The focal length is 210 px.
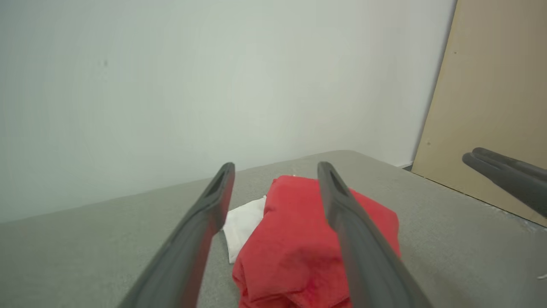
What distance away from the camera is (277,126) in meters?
0.72

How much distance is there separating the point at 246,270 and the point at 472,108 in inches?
55.75

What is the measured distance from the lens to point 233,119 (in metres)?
0.63

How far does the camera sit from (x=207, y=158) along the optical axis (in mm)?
630

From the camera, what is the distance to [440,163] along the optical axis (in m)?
1.23

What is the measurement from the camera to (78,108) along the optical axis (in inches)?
17.27

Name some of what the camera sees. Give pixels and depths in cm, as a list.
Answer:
- tan board [496, 106]: 97.2 cm

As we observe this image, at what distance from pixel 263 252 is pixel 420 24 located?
125.7 centimetres

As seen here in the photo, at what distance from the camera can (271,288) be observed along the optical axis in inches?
7.13

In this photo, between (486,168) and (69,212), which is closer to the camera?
(486,168)

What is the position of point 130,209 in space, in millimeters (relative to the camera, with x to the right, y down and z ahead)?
(-244, 79, 347)

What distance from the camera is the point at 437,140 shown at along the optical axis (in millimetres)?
1203

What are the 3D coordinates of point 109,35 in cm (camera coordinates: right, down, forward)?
(-35.4, -27.6, 42.7)

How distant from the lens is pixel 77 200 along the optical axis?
0.49 meters

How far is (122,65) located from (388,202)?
647 millimetres

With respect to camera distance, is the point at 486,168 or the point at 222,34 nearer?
the point at 486,168

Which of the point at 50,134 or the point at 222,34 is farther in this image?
the point at 222,34

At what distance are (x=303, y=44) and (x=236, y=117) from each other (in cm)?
32.5
